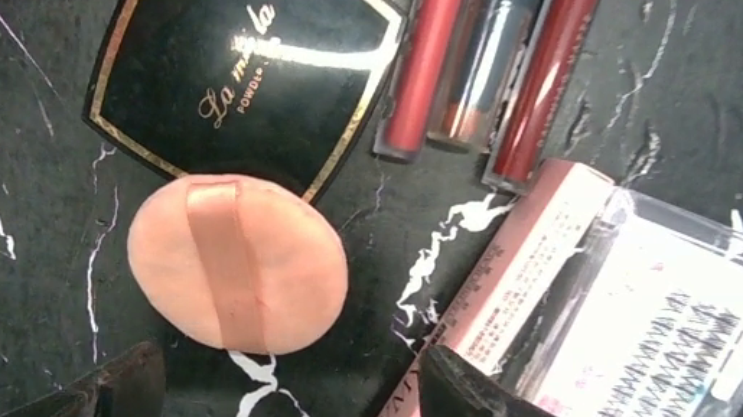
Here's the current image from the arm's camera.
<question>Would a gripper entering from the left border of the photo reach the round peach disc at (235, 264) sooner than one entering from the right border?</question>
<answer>Yes.</answer>
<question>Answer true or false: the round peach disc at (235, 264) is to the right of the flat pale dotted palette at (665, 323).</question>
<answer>False.</answer>
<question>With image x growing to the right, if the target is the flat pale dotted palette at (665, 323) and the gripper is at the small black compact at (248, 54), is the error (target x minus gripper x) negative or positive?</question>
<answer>Positive.</answer>
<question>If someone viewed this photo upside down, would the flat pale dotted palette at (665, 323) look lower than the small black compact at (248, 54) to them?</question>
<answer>No.</answer>
